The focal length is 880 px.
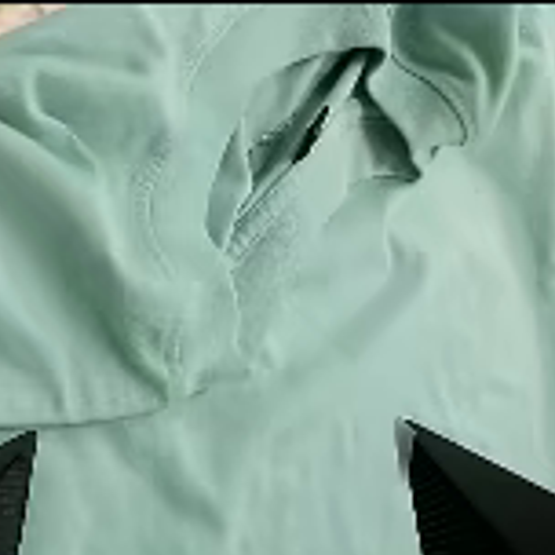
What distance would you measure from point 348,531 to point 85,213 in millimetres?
177

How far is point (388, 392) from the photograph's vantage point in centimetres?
37.1

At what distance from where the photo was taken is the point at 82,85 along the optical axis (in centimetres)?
25.2

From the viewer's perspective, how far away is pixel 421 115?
0.379m

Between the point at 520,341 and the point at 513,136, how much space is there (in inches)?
4.05

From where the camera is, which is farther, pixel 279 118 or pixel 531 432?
pixel 531 432

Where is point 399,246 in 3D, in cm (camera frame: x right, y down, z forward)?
(5.1, -1.3, 37.6)

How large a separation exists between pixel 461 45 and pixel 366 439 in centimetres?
16.9

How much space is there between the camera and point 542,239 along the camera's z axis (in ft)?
1.542

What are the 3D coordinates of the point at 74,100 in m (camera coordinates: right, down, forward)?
(-0.058, -0.051, 0.251)

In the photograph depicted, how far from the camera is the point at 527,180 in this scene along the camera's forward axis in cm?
45.8

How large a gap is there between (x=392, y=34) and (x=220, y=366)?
0.158 metres

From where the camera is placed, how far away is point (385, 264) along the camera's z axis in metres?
0.368

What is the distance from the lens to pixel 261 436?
312mm

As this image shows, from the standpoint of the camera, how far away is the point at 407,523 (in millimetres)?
380

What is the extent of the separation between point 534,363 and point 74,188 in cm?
30.4

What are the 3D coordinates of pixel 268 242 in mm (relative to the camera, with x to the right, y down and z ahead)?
(-3, -12, 317)

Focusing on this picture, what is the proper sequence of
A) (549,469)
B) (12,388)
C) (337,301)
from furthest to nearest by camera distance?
(549,469) → (337,301) → (12,388)

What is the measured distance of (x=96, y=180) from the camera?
0.257m

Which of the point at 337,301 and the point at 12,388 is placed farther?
the point at 337,301

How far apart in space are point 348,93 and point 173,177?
0.323ft

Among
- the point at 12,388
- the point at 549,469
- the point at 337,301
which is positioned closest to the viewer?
the point at 12,388

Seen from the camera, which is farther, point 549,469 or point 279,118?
point 549,469
